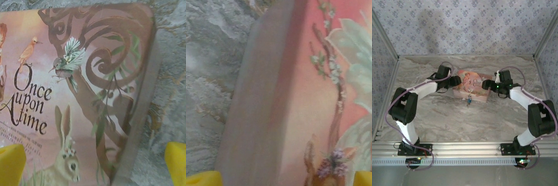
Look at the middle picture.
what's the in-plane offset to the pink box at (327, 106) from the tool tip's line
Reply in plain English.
1.7 centimetres right and 2.7 centimetres up, then it's aligned.
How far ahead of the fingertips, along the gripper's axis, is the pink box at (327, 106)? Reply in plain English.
Something like 1.8 centimetres.
